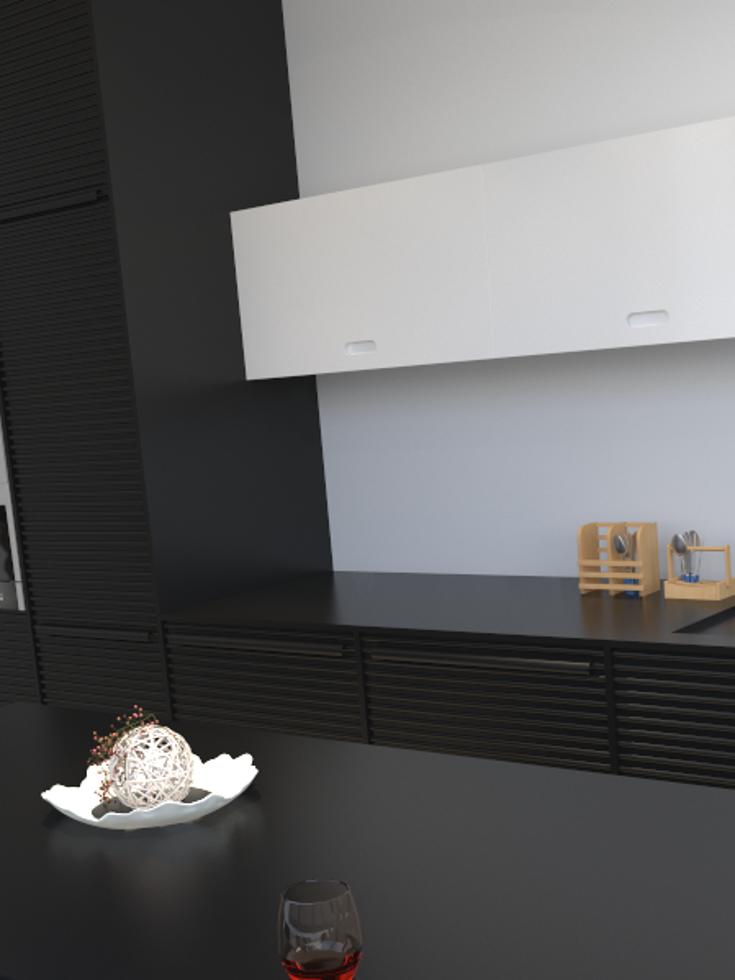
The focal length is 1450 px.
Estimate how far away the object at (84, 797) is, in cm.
238.4
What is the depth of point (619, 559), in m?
3.946
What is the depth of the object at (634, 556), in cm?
394.3
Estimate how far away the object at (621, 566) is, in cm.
394.8
